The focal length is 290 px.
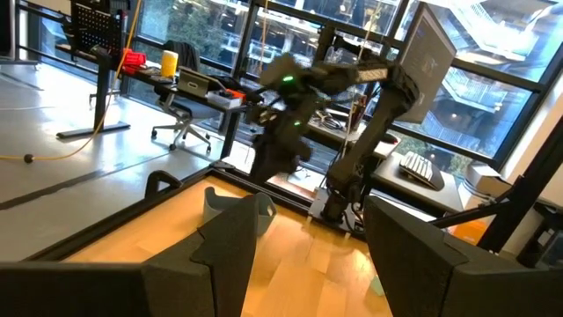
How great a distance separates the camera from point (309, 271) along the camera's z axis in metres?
0.572

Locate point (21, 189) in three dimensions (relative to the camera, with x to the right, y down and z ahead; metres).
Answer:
(-1.619, 0.175, 1.735)

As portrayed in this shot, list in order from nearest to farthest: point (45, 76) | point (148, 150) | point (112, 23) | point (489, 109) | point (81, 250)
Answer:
point (81, 250) → point (112, 23) → point (148, 150) → point (489, 109) → point (45, 76)

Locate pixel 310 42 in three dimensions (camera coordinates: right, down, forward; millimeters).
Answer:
(311, -1382, 3309)

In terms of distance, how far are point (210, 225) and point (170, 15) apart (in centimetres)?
426.3

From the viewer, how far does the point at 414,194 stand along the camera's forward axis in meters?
1.061

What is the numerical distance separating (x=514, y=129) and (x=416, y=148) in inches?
38.62

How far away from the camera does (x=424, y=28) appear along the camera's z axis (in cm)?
93.4

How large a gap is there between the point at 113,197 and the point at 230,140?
948 mm

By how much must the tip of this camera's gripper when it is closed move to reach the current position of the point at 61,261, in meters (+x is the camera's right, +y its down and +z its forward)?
(-0.340, 0.128, 0.307)

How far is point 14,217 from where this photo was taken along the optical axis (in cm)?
153.4

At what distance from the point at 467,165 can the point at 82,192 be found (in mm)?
3690

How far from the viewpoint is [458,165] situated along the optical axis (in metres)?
3.229

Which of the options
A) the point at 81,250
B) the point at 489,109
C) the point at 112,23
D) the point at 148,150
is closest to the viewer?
the point at 81,250

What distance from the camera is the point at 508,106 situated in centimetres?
298.6

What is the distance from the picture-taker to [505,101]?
298.1 cm

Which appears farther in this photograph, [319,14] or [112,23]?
[319,14]

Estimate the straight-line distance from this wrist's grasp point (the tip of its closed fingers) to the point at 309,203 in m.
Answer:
0.714

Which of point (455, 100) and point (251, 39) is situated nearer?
point (455, 100)

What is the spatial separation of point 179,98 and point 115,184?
123.5cm

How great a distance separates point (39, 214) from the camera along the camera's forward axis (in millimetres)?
1605

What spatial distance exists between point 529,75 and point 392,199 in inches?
114.68

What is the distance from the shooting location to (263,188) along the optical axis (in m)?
0.815

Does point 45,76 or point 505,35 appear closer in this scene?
point 505,35

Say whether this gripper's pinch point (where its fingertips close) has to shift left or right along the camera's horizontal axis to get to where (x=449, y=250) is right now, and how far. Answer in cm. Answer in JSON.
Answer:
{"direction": "right", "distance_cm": 2.8}

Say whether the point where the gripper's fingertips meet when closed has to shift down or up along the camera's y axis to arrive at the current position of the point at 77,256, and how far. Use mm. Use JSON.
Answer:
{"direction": "down", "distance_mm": 128}

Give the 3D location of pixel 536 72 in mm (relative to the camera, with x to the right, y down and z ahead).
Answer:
(2548, -897, 2848)
